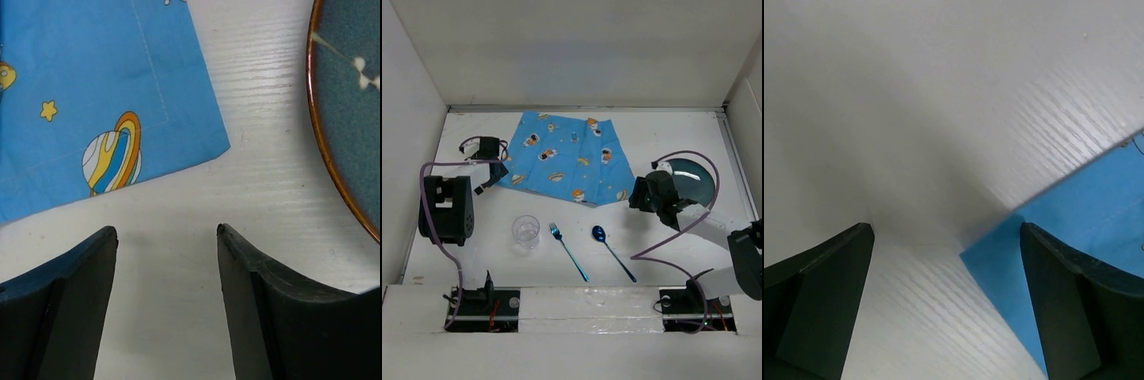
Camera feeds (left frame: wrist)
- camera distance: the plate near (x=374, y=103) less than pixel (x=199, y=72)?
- yes
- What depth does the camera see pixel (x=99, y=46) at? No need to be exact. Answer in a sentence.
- The depth is 18 cm.
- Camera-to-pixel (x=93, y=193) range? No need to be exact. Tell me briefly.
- Around 19 cm.
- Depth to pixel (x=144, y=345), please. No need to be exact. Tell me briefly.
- Depth: 19 cm.
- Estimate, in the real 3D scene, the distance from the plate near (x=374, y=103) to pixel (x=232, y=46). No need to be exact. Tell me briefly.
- Straight line: 7 cm.
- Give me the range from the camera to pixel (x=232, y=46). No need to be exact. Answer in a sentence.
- That's 16 cm.
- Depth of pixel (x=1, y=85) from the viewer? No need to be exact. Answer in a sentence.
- It's roughly 20 cm from the lens.
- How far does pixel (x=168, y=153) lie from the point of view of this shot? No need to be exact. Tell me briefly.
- Roughly 17 cm from the viewpoint.
